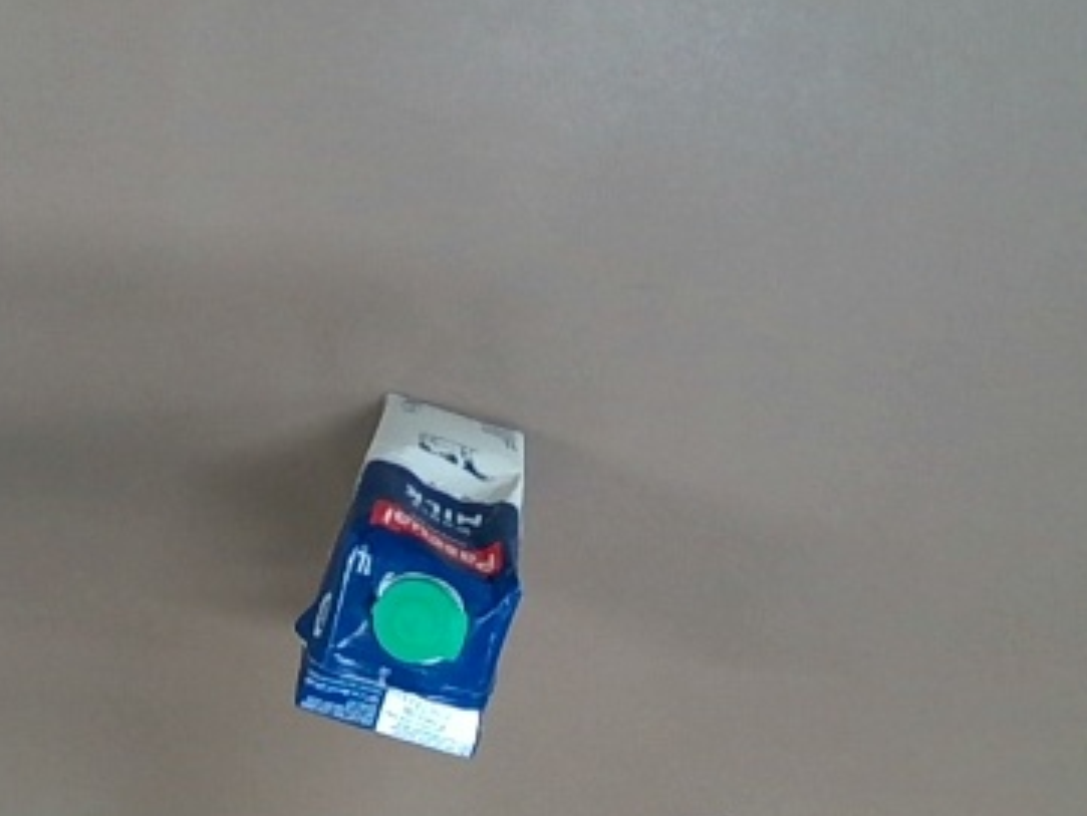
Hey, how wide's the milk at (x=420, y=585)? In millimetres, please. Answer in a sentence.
The real width of the milk at (x=420, y=585) is roughly 72 mm.

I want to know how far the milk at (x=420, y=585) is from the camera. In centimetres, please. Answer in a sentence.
The z-distance from the camera to the milk at (x=420, y=585) is 43 cm.

